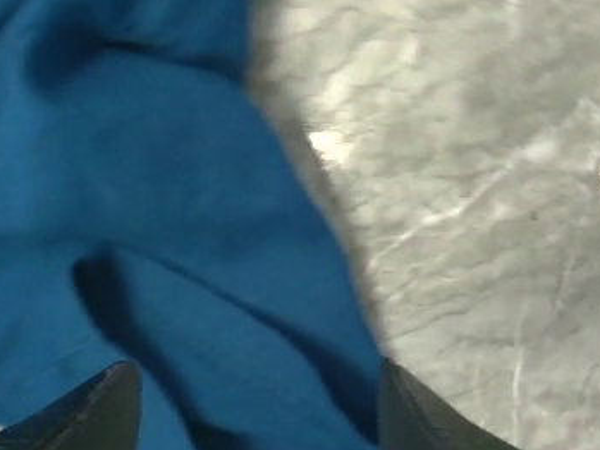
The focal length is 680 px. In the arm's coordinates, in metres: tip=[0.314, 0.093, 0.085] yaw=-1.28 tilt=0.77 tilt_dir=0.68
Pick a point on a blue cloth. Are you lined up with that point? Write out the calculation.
Blue cloth: pixel (4, 179)
Going straight down, the gripper lands at: (340, 320)
Offset right in the image: about -0.106 m
Offset up in the image: about 0.043 m
Image right, in the arm's axes = (cos(yaw), sin(yaw)) = (cos(-1.28), sin(-1.28)) = (0.287, -0.958)
Image up, in the arm's axes = (-sin(yaw), cos(yaw)) = (0.958, 0.287)
Move = offset right * image right + offset up * image up = -0.106 * (0.287, -0.958) + 0.043 * (0.958, 0.287) = (0.011, 0.114) m
New position = tip + move = (0.314, 0.093) + (0.011, 0.114) = (0.325, 0.207) m
Length of the move = sqrt(0.011^2 + 0.114^2) = 0.115 m
Lined up (within 0.02 m)? 0.115 >= 0.02, so no
